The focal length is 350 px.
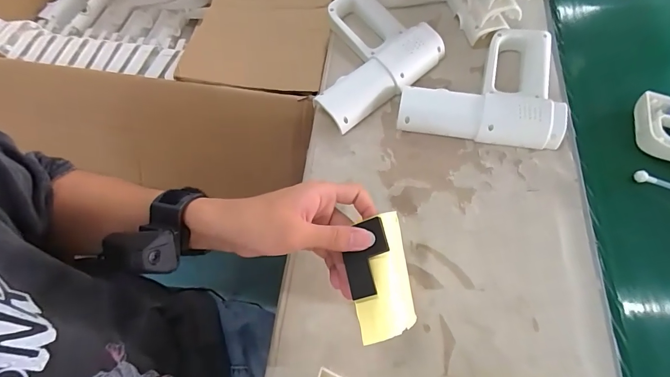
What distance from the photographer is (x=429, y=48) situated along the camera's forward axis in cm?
48.6

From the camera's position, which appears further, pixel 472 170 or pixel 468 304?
pixel 472 170

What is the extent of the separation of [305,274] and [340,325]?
6.8cm

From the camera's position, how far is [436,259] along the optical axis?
393 millimetres

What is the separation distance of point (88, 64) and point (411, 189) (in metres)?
0.548

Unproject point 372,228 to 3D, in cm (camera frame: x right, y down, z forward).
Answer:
(3.2, 3.3, 29.6)

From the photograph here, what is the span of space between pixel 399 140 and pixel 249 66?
41.7 cm

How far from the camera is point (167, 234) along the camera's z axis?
28.3cm

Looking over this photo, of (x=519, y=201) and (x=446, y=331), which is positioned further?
(x=519, y=201)

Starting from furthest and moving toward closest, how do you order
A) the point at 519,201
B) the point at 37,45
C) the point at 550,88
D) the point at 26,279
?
the point at 37,45, the point at 550,88, the point at 519,201, the point at 26,279

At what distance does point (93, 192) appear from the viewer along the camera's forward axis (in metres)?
0.349

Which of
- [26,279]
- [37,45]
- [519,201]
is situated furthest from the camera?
[37,45]

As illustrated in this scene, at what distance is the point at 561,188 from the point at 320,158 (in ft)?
0.972

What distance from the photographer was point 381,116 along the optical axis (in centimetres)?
47.6

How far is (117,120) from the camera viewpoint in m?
0.550

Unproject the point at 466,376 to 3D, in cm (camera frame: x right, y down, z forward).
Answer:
(12.9, 18.3, 34.0)

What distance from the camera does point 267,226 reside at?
0.288 meters

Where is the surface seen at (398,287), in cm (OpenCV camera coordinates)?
(5.5, 8.4, 29.9)

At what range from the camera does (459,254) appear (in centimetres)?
39.2

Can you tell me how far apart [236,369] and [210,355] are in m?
0.039

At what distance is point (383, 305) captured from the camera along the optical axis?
0.285m

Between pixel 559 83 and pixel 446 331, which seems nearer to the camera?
pixel 446 331

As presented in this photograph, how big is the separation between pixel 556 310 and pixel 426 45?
0.366 m
